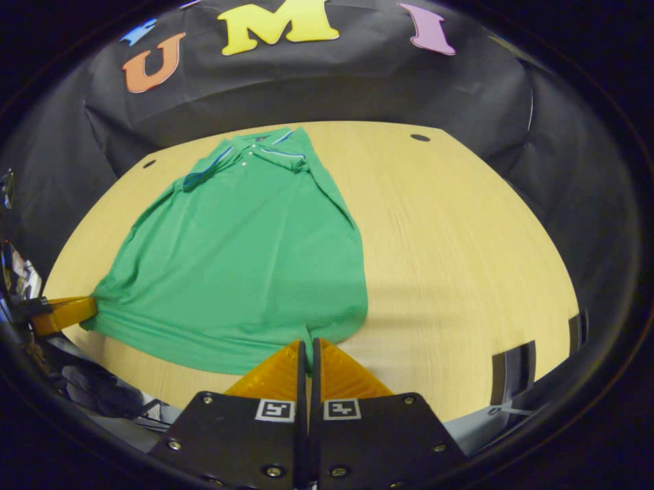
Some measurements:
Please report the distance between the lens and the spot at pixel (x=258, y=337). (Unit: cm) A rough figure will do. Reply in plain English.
In camera coordinates, the spot at pixel (x=258, y=337) has a depth of 17cm.

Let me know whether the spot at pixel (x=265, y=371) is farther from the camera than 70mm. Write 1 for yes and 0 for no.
1

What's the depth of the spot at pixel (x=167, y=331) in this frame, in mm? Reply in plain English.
The spot at pixel (x=167, y=331) sits 163mm from the camera.

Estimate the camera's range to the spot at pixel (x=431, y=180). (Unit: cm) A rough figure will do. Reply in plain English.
Looking through the camera, the spot at pixel (x=431, y=180) is about 33cm away.

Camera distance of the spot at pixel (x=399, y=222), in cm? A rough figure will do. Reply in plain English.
The spot at pixel (x=399, y=222) is at a depth of 26cm.

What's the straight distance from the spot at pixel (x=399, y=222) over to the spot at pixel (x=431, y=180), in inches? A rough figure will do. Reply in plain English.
The straight-line distance between the spot at pixel (x=399, y=222) and the spot at pixel (x=431, y=180) is 6in.

